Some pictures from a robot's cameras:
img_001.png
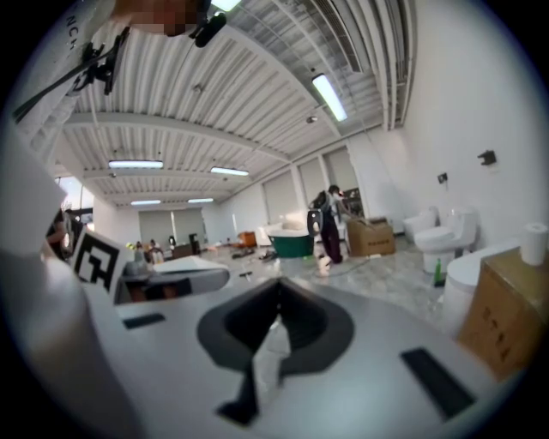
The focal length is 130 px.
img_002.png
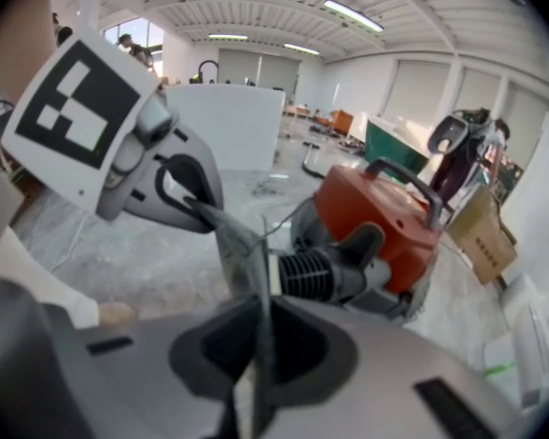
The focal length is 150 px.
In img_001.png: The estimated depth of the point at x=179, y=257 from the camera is 9ft.
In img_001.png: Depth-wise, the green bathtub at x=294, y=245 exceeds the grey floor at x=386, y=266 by 5ft.
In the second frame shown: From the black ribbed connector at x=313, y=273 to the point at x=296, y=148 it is 7ft.
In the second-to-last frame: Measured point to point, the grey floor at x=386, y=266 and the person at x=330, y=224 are 3ft apart.
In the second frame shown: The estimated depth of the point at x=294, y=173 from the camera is 4ft.
